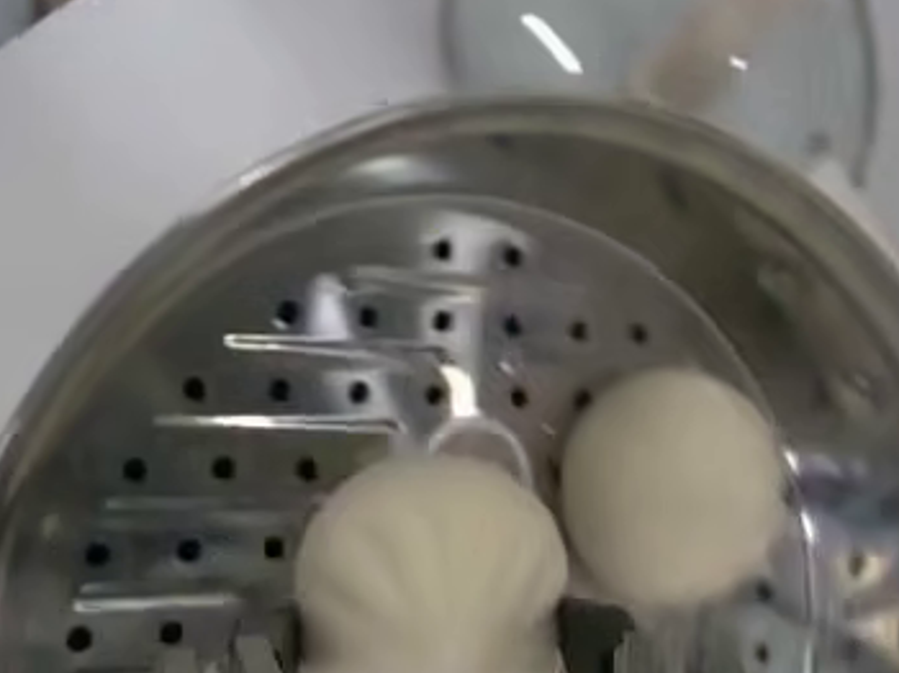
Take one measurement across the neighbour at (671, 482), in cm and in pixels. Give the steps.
True size ≈ 7.6 cm
Endpoints: (643, 371), (701, 602)
Size in pixels = √((701 − 643)² + (602 − 371)²) = 238 px
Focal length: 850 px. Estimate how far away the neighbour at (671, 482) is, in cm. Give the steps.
Distance = focal length × true size / size in pixels = 850 × 7.6 / 238 = 27.1 cm
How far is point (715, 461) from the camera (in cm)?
25.9
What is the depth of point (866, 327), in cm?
25.0
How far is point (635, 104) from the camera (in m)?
0.210
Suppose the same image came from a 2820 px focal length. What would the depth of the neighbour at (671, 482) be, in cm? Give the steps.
Distance = focal length × true size / size in pixels = 2820 × 7.6 / 238 = 90.1 cm
